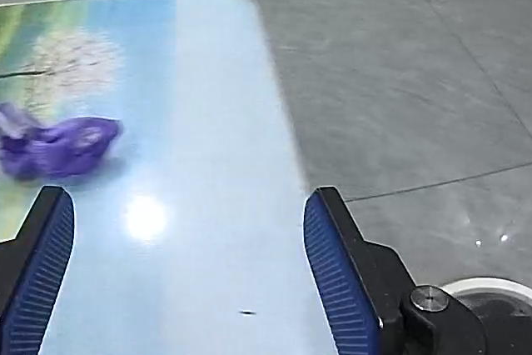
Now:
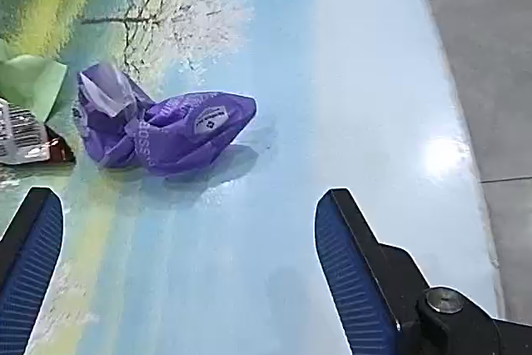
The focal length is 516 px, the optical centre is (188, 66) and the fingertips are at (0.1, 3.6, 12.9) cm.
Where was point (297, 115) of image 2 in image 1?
[158, 133]
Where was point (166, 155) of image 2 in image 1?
[57, 164]
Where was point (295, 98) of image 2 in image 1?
[156, 121]
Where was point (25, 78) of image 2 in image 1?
out of view
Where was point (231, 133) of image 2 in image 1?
[104, 146]
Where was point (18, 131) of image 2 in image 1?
out of view
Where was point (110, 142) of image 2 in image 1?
[17, 159]
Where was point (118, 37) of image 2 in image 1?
[22, 87]
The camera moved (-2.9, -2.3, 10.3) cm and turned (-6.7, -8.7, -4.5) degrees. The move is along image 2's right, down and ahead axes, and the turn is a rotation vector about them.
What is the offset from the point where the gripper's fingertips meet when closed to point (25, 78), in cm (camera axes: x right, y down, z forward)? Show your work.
Same point in image 1: out of view, so can't triangulate
Estimated depth ≈ 30.6 cm
Right of the camera ≈ -10.0 cm
Down from the camera ≈ 0.8 cm
Offset = (right, down, depth) - fingertips = (-10.0, 0.8, 30.6) - (0.1, 3.6, 12.9) = (-10.1, -2.8, 17.7) cm
Would closing now pinch that exact spot? no
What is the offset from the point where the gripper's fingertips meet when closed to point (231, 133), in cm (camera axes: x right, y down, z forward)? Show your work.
Same point in image 1: (104, 146)
Lens distortion: small
Without the rotation = (104, 146) rotated by (6.7, 8.7, 4.5) degrees = (180, 81)
Shift in y = 81 - 133 = -52 px
Pixels from centre = 81 - 66 = 15 px
Depth = (focal length · move down - pixels from centre · move ahead) / shift = (516 · (-2.3) - 15 · 10.3) / (-52) = (-1186.8 - 154.5) / (-52) = -1341.3 / (-52) = 25.8 cm
Right of the camera = (x - centre x) · depth / focal length = (231 - 188) · 25.8 / 516 = 2.2 cm
Down from the camera = (y - centre y) · depth / focal length = (133 - 66) · 25.8 / 516 = 3.4 cm
Offset = (right, down, depth) - fingertips = (2.2, 3.4, 25.8) - (0.1, 3.6, 12.9) = (2.1, -0.2, 12.9) cm
Would closing now pinch that exact spot? no
